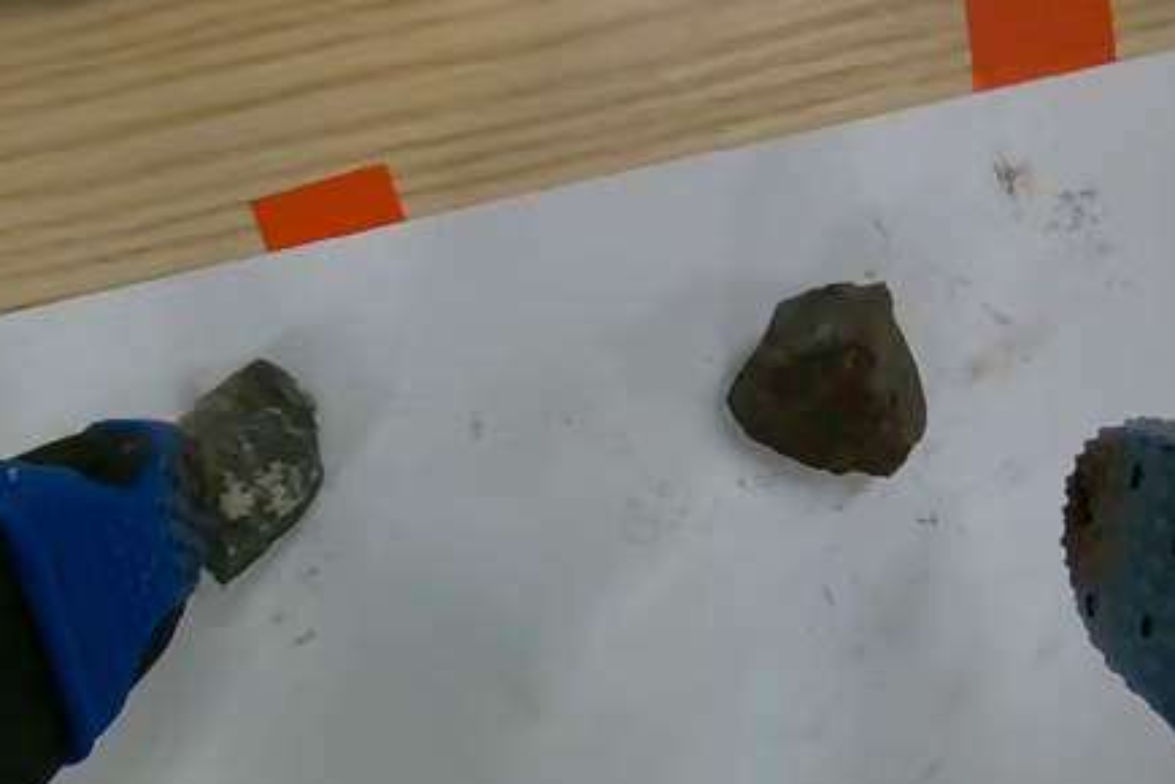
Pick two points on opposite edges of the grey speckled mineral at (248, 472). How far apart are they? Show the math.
Physical size ≈ 2.0 cm
Edge pixels: (192, 409), (295, 523)
Apparent size = √((295 − 192)² + (523 − 409)²) = 154 px
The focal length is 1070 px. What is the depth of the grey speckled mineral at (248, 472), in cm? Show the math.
Depth = focal length × physical size / apparent size = 1070 × 2.0 / 154 = 13.9 cm
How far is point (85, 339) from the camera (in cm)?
15.1
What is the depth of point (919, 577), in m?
0.16
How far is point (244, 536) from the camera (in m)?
0.14
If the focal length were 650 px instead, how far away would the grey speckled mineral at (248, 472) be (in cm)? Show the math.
Depth = focal length × physical size / apparent size = 650 × 2.0 / 154 = 8.4 cm
